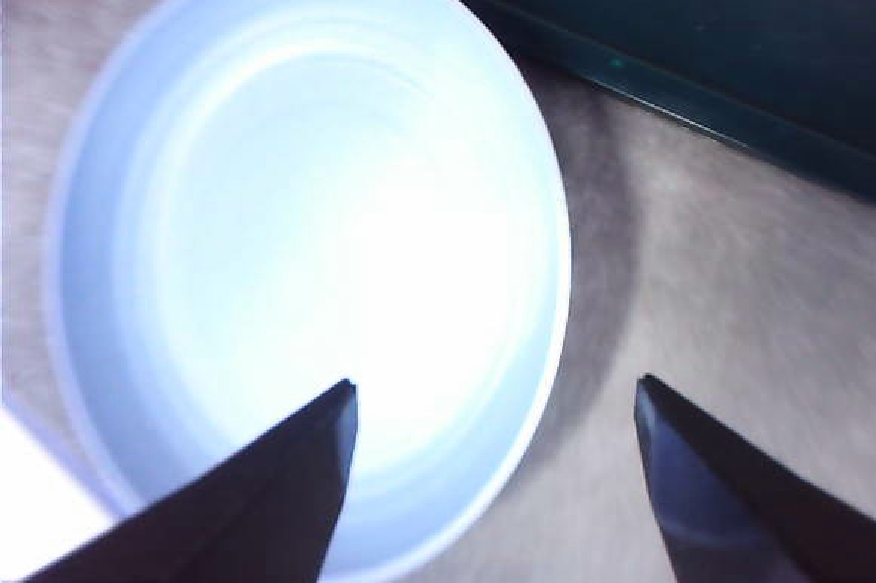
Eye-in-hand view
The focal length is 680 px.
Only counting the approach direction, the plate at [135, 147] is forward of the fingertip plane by 14.6 centimetres.
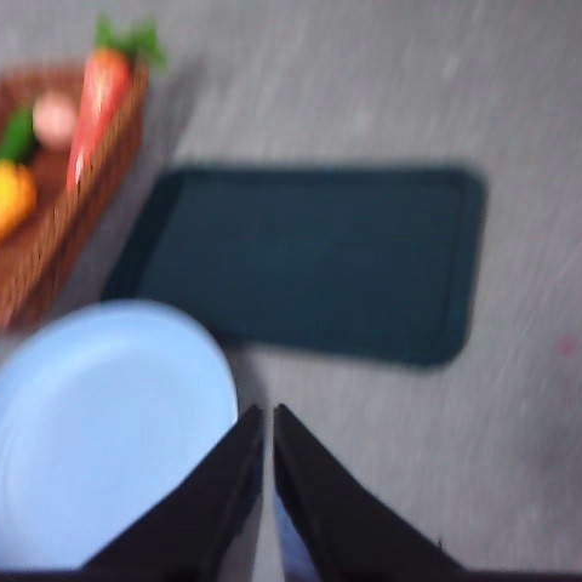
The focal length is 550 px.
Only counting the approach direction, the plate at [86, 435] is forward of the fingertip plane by 20.6 centimetres.
